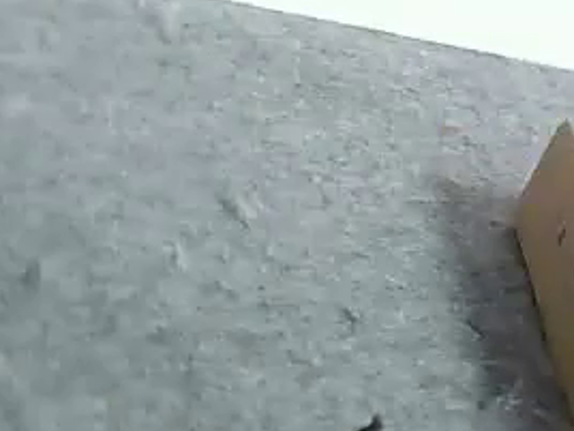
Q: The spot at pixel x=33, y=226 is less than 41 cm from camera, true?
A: yes
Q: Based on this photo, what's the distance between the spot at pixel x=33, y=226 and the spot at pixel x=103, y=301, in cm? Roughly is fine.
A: 4 cm
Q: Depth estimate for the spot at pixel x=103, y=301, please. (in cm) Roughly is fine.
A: 29 cm
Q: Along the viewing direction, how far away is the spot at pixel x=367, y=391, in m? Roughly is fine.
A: 0.29 m
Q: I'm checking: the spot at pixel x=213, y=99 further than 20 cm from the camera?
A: yes
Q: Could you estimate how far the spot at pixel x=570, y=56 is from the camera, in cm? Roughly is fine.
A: 54 cm
